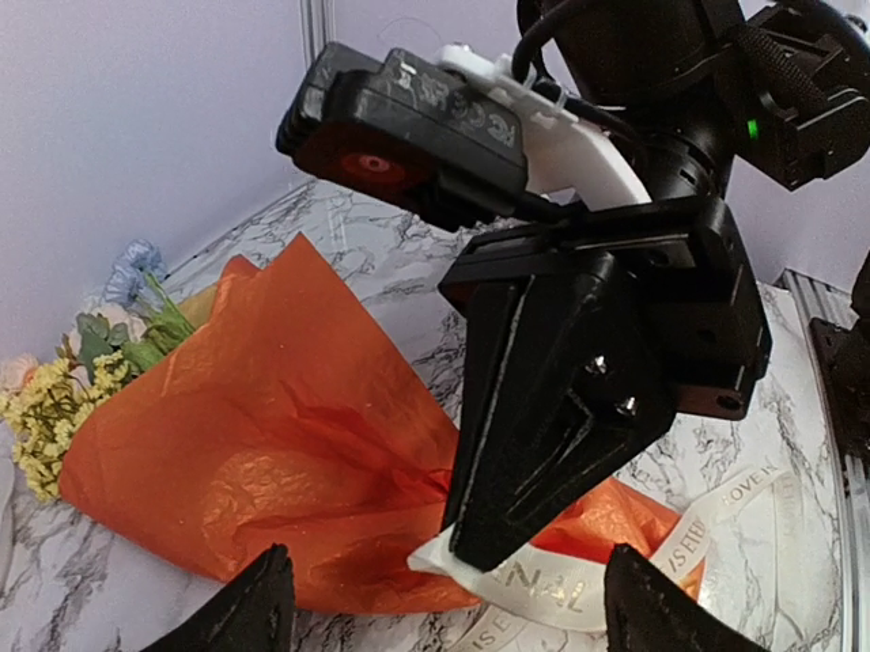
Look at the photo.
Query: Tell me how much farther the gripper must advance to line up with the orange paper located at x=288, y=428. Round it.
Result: 16 cm
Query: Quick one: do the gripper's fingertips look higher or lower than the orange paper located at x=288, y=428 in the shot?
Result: lower
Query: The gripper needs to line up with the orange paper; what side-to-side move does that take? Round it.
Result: left 10 cm
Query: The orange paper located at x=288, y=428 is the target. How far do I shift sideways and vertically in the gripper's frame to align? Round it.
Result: left 10 cm; down 8 cm
